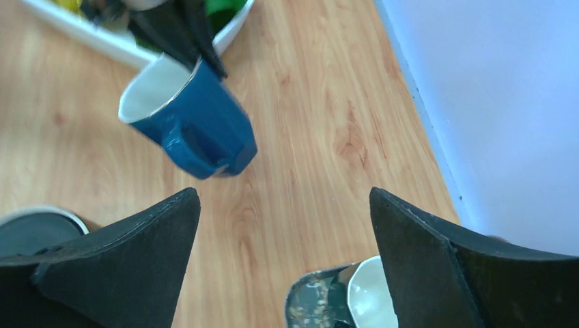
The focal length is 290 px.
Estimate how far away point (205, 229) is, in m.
0.392
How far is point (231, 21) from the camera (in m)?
0.464
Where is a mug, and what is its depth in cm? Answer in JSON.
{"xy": [179, 106], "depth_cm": 21.0}
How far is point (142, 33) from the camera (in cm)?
21.9
